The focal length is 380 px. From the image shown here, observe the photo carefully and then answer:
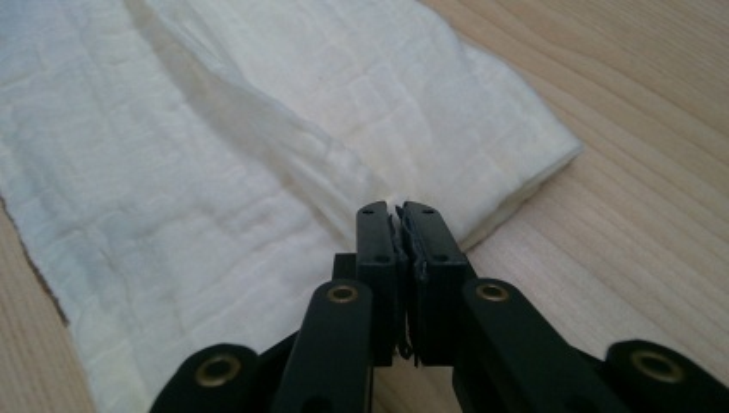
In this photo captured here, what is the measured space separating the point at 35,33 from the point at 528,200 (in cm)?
21.8

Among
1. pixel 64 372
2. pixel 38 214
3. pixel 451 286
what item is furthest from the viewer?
pixel 38 214

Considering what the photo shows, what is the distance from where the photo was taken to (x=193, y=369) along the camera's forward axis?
5.6cm

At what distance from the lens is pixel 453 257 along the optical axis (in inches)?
2.89

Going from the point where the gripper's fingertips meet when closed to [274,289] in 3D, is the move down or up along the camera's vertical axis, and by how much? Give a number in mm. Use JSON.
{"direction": "down", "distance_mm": 19}

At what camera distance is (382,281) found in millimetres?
73

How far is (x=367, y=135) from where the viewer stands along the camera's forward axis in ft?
0.402

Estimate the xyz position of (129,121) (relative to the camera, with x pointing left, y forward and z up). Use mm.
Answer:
(90, 143, 33)

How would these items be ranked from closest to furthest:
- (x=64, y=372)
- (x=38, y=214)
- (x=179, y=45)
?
(x=64, y=372)
(x=38, y=214)
(x=179, y=45)

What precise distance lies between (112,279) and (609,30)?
8.16 inches

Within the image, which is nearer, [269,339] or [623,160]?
[269,339]

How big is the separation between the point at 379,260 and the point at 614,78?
13.0cm

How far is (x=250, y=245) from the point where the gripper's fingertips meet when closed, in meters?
0.046

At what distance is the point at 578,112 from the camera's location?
13.7cm

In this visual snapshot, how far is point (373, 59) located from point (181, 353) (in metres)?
0.124

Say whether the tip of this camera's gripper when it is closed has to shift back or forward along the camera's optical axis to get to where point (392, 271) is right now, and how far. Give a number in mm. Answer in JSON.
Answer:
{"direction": "back", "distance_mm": 40}

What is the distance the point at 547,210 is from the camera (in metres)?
0.121

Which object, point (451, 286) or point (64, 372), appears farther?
point (64, 372)

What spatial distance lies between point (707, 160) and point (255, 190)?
15.4cm

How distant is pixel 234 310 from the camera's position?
0.111 meters

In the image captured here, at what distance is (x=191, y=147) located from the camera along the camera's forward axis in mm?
136

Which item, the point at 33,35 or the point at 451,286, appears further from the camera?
the point at 33,35

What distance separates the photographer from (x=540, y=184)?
124mm

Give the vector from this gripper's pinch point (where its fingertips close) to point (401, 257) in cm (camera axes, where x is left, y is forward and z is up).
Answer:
(0.1, -3.2, -0.4)

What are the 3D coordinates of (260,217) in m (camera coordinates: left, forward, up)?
(0.034, 0.124, -0.004)

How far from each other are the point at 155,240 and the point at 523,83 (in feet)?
0.463

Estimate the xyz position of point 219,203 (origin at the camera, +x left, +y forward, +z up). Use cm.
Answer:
(4.9, 12.6, 0.1)
